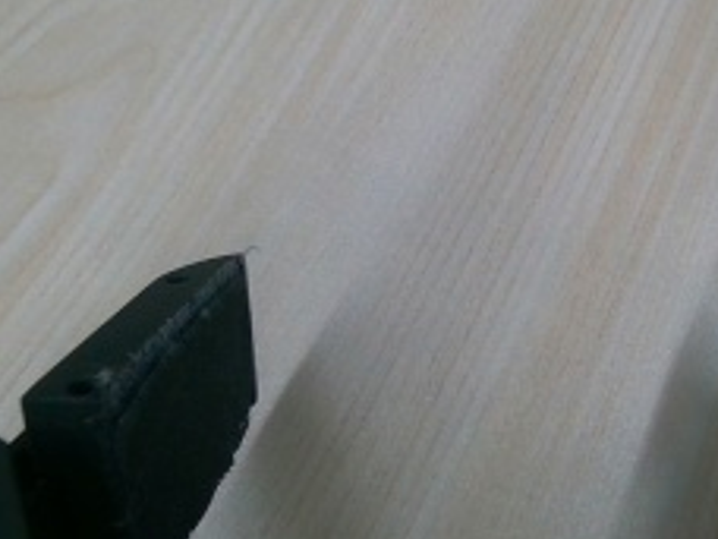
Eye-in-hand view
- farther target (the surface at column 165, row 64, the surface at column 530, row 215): surface at column 165, row 64
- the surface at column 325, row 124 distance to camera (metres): 0.135
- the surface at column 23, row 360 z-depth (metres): 0.124
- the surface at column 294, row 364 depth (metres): 0.117
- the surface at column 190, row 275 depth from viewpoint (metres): 0.091
